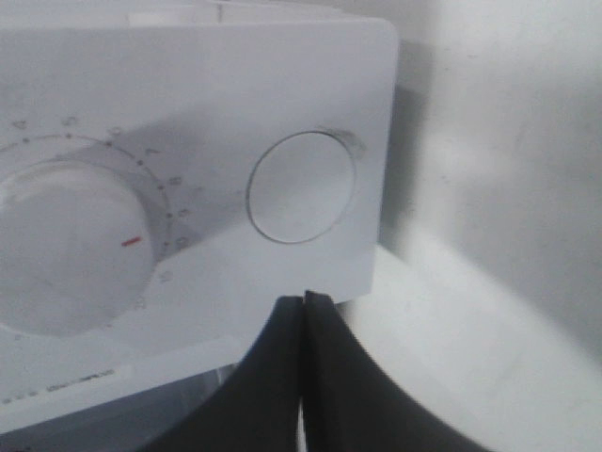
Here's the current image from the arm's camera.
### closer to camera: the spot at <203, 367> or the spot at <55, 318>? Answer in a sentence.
Depth-wise, of the spot at <203, 367> and the spot at <55, 318>, the nearer is the spot at <55, 318>.

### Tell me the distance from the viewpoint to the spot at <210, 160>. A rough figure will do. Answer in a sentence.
The range from the camera to the spot at <210, 160> is 5 in.

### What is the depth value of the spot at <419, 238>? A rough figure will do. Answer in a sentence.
The distance between the lens and the spot at <419, 238> is 7 in.

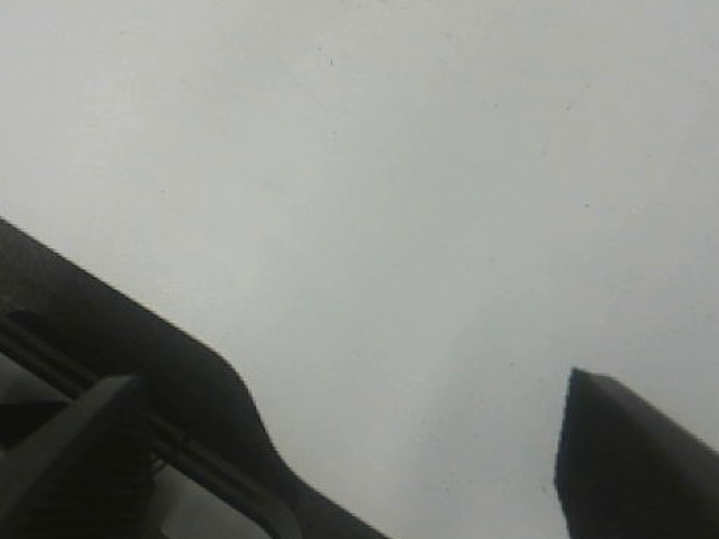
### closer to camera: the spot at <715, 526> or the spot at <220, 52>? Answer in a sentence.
Depth-wise, of the spot at <715, 526> and the spot at <220, 52>, the nearer is the spot at <715, 526>.

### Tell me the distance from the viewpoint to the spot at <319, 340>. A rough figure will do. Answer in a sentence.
The range from the camera to the spot at <319, 340> is 12 in.

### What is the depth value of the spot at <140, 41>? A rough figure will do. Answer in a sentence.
The distance between the lens and the spot at <140, 41> is 13 in.

